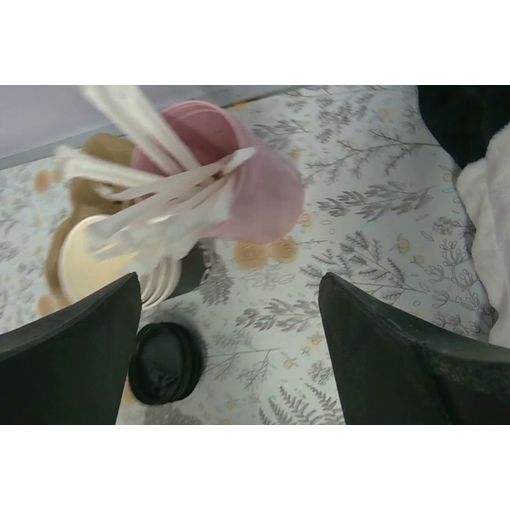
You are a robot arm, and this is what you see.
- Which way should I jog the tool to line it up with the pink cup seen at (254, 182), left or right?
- right
